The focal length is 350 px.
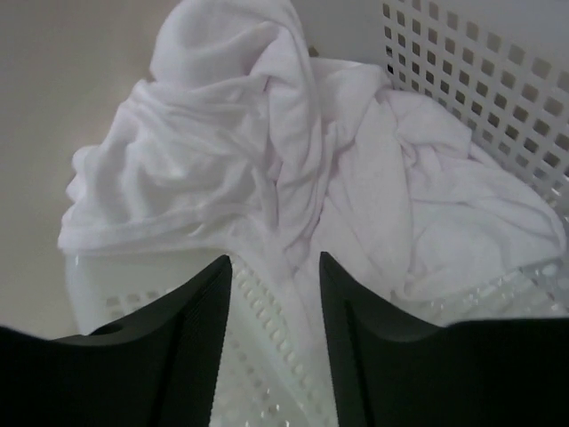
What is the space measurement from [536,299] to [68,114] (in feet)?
0.894

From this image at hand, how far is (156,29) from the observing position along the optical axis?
0.183 m

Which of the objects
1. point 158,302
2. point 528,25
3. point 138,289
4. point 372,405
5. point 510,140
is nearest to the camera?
point 372,405

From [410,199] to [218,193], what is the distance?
12.5cm

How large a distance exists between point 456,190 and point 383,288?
0.076 metres

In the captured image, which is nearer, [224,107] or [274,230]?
[224,107]

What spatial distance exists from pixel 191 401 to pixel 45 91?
0.169 m

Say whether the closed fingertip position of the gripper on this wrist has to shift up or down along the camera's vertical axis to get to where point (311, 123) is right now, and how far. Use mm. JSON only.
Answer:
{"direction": "up", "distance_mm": 74}

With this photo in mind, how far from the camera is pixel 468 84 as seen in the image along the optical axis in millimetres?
178

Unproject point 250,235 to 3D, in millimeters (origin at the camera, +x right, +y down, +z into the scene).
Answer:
(-27, 14, 268)

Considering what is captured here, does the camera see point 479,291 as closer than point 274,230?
Yes

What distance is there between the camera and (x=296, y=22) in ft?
0.627

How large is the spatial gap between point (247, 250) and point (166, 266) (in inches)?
2.34

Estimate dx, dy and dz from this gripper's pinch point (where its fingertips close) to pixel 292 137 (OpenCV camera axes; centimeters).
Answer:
(0.9, -6.6, 5.6)

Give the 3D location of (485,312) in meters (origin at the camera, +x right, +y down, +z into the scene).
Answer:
(0.113, 0.054, 0.196)

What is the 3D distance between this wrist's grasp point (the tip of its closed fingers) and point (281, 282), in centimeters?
11.1

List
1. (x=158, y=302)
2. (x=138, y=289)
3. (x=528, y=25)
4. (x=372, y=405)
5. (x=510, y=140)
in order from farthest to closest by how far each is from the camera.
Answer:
(x=138, y=289) > (x=510, y=140) > (x=528, y=25) > (x=158, y=302) > (x=372, y=405)

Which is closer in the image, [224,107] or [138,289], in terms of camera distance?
[224,107]

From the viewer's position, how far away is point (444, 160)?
21.4 centimetres

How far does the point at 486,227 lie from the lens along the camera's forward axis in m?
0.204

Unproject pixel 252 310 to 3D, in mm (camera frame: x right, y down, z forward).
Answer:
(-26, 71, 263)

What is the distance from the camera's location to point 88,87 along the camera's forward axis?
0.604 ft

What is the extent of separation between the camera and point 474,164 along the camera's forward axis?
0.205m

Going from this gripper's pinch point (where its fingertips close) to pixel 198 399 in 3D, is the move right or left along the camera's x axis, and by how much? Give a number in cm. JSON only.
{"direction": "left", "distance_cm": 2.0}

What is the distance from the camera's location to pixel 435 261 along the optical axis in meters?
0.215

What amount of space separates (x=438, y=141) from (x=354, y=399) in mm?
172

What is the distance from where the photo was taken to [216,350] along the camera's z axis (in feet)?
0.397
